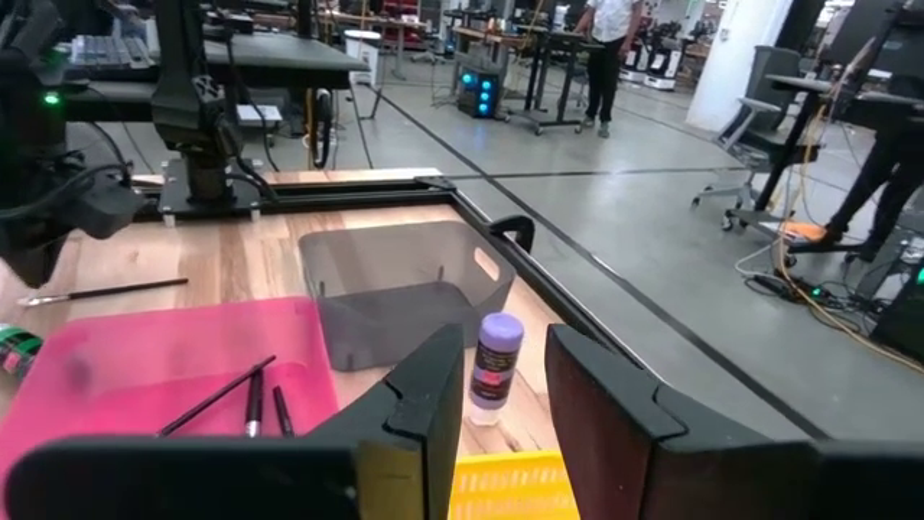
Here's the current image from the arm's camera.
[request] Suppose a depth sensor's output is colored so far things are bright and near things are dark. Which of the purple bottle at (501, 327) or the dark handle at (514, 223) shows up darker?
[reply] the purple bottle
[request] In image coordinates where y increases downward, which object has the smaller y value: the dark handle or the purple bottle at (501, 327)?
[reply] the dark handle
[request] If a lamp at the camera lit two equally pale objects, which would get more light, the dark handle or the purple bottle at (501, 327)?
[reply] the purple bottle
